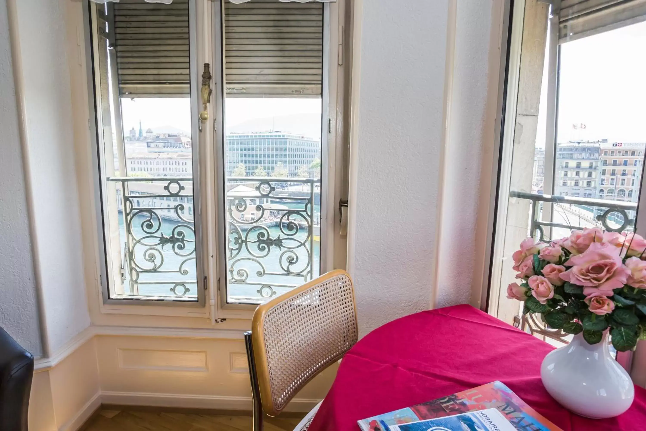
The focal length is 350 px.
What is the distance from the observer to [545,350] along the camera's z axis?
103cm

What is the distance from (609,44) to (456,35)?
18.3 inches

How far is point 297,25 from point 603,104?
1283 millimetres

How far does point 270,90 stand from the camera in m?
1.72

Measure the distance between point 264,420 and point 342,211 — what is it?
1170mm

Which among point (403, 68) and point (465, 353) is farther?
point (403, 68)

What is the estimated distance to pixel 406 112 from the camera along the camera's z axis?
1.33 meters

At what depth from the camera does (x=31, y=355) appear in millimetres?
1123

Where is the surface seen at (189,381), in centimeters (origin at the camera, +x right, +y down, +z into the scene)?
(-73, 90, 192)

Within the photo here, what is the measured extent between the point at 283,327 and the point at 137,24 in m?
1.63

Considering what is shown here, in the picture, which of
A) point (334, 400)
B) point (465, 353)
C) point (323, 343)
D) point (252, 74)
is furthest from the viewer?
point (252, 74)

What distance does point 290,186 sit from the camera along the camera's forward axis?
5.89 feet

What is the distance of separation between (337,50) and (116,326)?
5.96ft

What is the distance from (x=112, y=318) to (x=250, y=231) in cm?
88

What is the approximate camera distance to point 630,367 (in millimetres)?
955

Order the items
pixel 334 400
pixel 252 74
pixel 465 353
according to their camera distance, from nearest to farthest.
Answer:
pixel 334 400 < pixel 465 353 < pixel 252 74

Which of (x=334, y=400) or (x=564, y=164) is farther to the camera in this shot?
(x=564, y=164)

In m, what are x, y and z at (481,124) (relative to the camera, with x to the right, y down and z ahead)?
(0.61, -0.35, 1.37)

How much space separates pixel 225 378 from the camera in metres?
1.91

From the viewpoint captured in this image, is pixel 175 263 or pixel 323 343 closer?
pixel 323 343

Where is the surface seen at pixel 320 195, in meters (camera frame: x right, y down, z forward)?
(-0.01, -0.10, 1.79)

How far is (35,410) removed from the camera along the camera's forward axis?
159cm

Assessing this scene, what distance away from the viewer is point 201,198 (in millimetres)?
1799
